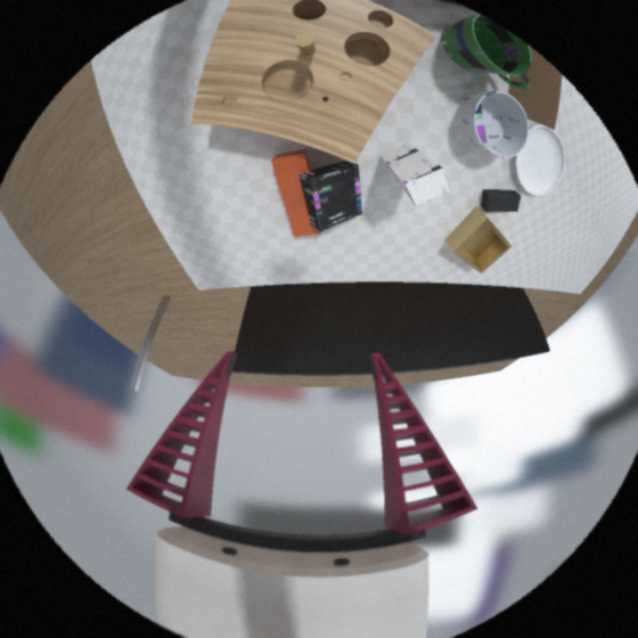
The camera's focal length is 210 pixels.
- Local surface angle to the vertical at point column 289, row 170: 90 degrees
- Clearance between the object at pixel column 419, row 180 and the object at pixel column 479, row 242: 5.8 inches
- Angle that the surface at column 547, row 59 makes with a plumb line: 33 degrees
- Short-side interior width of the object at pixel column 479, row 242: 3.1 inches
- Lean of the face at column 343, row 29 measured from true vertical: 90 degrees
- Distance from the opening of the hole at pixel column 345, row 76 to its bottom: 0.2 inches
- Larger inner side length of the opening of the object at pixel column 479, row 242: 3.6 inches
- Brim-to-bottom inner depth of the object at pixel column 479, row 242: 1.2 inches
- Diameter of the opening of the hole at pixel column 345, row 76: 0.5 inches
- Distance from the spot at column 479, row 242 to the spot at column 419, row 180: 10.8 inches
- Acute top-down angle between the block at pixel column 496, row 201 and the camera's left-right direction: 18 degrees
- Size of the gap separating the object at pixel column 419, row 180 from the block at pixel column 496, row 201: 5.4 inches
